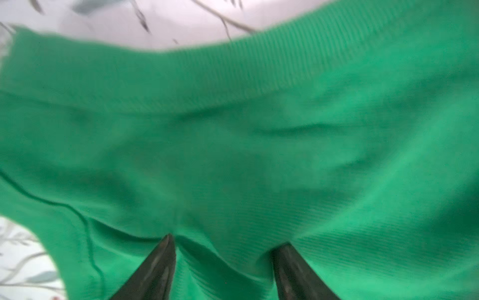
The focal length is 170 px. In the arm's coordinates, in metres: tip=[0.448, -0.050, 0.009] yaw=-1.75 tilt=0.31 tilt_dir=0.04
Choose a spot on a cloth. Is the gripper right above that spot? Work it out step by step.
Cloth: at (233, 130)
Spot straight below the gripper: (224, 245)
Gap right in the picture ~ 0.005 m
Gap up in the picture ~ 0.061 m
Picture right, in the arm's axes = (cos(yaw), sin(yaw)) = (cos(-1.75), sin(-1.75)) = (-0.178, -0.984)
Picture up, in the arm's axes = (-sin(yaw), cos(yaw)) = (0.984, -0.178)
Move = gap right * picture right + gap up * picture up = 0.005 * (-0.178, -0.984) + 0.061 * (0.984, -0.178) = (0.059, -0.016) m
Target = tip + move = (0.448, -0.050) + (0.059, -0.016) = (0.507, -0.066) m
Length of the move = sqrt(0.059**2 + (-0.016)**2) = 0.061 m
Lined up (within 0.02 m)? 0.061 >= 0.02, so no
